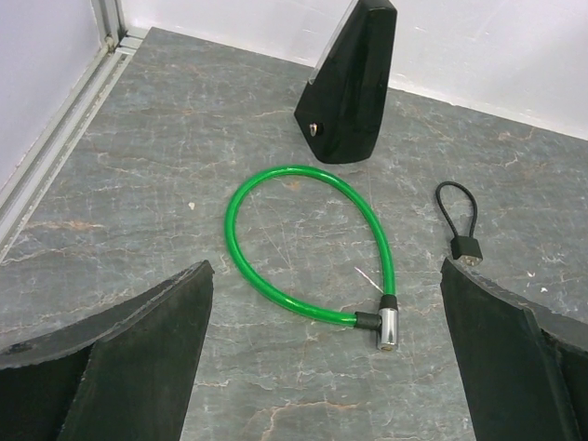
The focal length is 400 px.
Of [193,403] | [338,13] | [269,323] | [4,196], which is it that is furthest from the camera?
[338,13]

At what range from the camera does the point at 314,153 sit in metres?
0.555

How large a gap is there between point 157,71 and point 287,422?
49.7cm

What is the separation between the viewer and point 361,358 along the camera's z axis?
401 mm

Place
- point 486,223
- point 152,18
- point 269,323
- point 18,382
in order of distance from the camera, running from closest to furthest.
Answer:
point 18,382, point 269,323, point 486,223, point 152,18

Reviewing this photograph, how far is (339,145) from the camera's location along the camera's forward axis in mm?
526

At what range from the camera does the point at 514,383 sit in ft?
0.283

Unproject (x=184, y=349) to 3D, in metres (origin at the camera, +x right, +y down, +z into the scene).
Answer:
(-0.032, 0.038, 0.122)

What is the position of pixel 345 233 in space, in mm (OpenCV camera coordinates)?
(63, 17, 487)

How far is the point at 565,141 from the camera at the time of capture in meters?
0.688

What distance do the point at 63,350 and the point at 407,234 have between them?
0.464m

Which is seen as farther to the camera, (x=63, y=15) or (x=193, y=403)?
(x=63, y=15)

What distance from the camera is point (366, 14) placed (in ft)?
1.374

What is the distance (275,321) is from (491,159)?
445 millimetres

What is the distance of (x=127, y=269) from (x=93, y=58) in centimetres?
40.3

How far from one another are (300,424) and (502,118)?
0.618 metres

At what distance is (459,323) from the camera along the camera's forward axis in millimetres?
124

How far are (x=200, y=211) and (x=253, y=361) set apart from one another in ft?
0.591

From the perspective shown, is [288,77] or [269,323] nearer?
[269,323]

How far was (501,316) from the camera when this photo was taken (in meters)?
0.093

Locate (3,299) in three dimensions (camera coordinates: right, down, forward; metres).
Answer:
(-0.258, 0.070, 0.383)

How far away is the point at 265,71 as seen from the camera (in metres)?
0.642

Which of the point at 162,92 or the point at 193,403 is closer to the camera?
the point at 193,403
